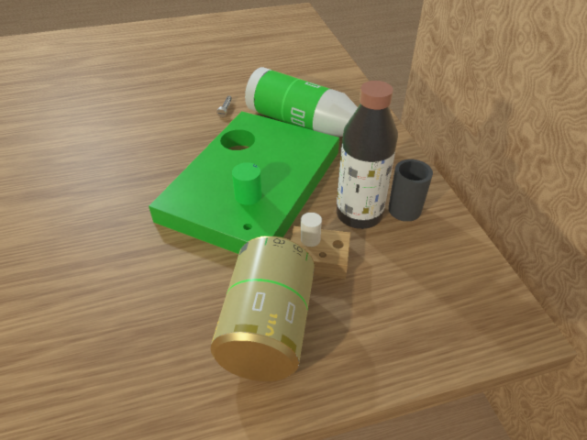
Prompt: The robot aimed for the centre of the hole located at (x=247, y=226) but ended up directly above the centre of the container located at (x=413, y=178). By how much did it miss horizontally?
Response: 18.9 centimeters

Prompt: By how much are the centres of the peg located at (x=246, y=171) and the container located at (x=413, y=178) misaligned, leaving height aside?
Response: 18.3 centimeters

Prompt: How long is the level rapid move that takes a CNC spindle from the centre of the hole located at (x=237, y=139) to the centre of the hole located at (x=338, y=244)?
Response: 21.3 centimeters

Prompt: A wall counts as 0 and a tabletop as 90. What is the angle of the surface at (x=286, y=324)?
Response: 49 degrees

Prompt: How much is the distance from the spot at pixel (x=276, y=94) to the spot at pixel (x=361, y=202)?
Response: 22.4 centimeters

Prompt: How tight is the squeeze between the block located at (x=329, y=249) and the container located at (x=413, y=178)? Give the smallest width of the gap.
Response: 7.1 centimeters

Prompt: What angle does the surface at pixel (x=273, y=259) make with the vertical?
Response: 85 degrees

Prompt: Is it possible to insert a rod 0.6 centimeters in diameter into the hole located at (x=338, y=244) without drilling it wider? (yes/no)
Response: yes

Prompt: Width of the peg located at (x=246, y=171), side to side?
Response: 3.1 centimeters

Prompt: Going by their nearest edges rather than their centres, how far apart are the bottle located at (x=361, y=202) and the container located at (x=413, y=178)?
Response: 0.6 centimeters

